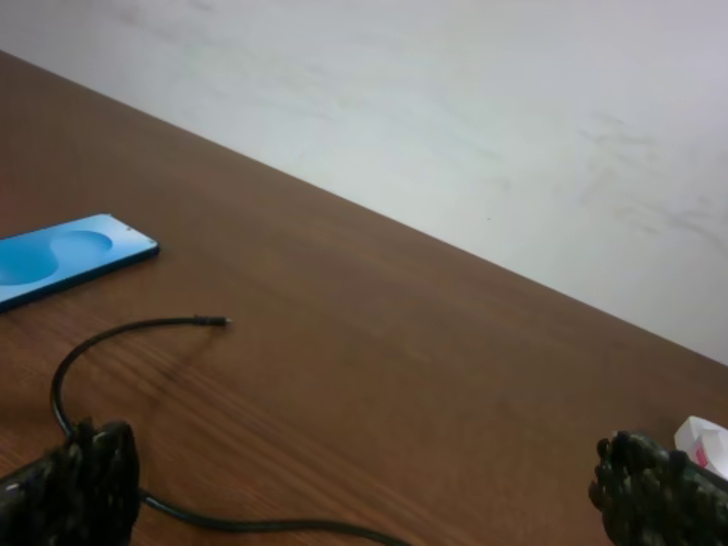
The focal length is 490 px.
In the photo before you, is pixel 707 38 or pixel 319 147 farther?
pixel 319 147

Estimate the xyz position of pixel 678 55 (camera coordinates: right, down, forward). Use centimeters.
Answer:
(31.1, -21.5, 47.3)

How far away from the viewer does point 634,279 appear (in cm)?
56.8

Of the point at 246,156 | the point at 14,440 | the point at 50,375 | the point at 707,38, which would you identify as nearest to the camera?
the point at 14,440

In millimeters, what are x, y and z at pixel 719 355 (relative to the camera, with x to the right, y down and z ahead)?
(417, 97, 562)

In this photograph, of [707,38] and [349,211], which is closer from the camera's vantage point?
[707,38]

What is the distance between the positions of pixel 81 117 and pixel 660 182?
72.7 cm

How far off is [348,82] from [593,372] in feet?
1.44

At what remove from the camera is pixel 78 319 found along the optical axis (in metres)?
0.35

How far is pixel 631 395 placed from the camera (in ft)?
1.48

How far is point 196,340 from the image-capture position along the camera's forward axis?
0.36 m

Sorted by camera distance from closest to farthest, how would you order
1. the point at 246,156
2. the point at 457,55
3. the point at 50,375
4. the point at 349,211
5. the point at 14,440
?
the point at 14,440, the point at 50,375, the point at 457,55, the point at 349,211, the point at 246,156

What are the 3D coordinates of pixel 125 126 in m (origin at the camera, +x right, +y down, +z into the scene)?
(-0.329, -0.202, 0.682)

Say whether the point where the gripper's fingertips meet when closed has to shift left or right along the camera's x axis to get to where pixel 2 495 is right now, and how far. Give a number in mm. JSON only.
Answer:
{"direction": "left", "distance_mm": 51}

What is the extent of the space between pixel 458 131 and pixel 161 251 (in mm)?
359

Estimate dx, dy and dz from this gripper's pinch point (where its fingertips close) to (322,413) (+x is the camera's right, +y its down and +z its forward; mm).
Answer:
(-30, 60, 238)

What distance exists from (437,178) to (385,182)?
0.228 feet

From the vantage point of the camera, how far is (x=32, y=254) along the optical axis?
15.11 inches

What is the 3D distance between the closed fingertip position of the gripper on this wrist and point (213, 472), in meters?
0.21

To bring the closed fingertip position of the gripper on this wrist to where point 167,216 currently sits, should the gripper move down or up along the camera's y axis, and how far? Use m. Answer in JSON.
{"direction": "up", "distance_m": 0.092}

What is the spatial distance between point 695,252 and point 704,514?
0.57 meters

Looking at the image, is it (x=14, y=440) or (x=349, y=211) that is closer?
(x=14, y=440)

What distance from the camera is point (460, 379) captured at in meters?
0.40

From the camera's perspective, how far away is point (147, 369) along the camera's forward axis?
1.069ft

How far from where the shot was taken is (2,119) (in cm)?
59.7

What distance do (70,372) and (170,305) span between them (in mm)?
92

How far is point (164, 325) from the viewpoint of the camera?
366 mm
